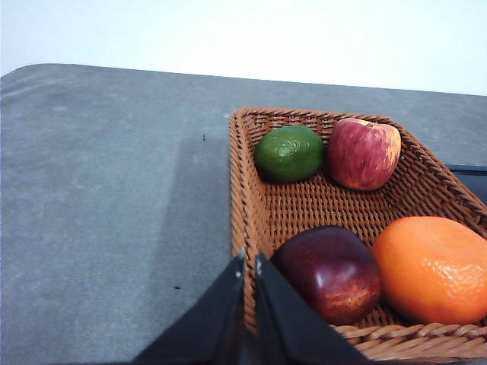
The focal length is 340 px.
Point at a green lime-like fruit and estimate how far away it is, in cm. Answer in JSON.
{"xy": [290, 154], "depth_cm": 33.5}
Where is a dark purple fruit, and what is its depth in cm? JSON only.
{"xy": [329, 274], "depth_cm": 19.2}
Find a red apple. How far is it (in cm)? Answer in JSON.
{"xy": [364, 153], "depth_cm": 33.0}
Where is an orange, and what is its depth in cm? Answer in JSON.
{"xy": [431, 269], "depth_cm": 20.6}
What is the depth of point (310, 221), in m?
0.318
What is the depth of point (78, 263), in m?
0.267
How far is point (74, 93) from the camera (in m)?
0.559
